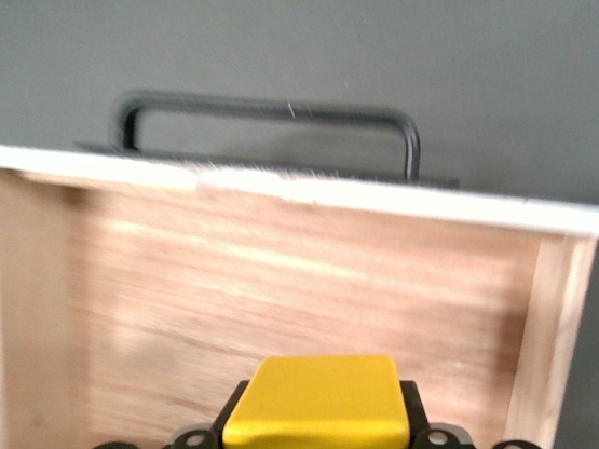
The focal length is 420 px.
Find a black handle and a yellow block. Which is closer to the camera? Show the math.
Black handle: at (123, 143), depth ≈ 27.1 cm
Yellow block: at (315, 432), depth ≈ 10.9 cm
Compare the depths: 10.9 < 27.1
Closer: yellow block
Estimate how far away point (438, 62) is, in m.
0.31
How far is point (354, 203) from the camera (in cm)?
18.8
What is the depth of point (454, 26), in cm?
30.1
